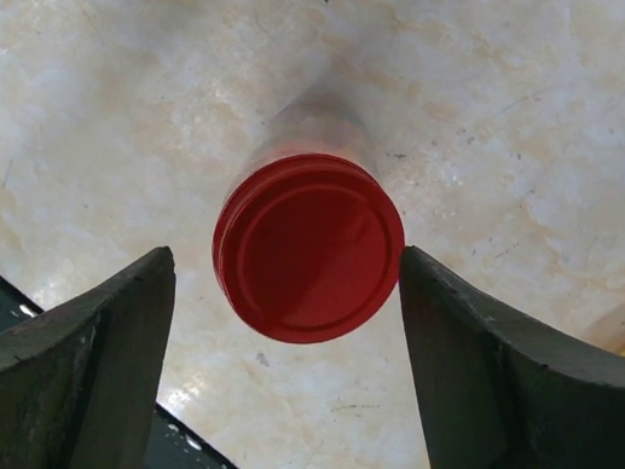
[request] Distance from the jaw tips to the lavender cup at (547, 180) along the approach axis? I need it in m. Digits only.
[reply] No lavender cup visible
[request] Locate the red lid with one point.
[reply] (310, 247)
